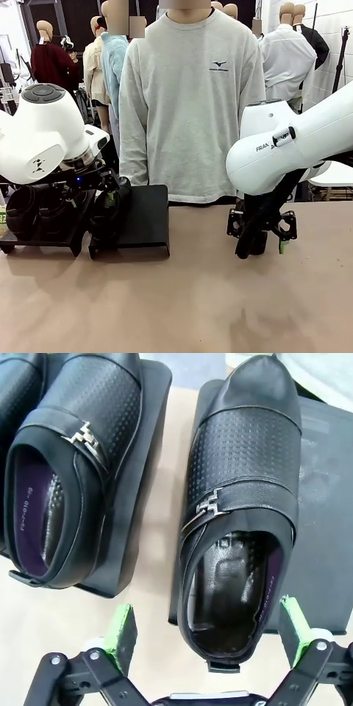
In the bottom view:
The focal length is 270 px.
- Tell me the distance between the camera and the spot at pixel (222, 632). In inches, please. A rough figure will do.
- About 8 inches.
- Which of these is closer to the viewer: the spot at pixel (153, 396) or the small metal buckle at (208, 506)?
- The small metal buckle at (208, 506).
- which is nearer, the spot at pixel (109, 687) or the spot at pixel (170, 673)
- Closer: the spot at pixel (109, 687)
- What is the distance between the camera and the spot at pixel (2, 603) in inches? A rough figure will do.
- Somewhere near 13 inches.
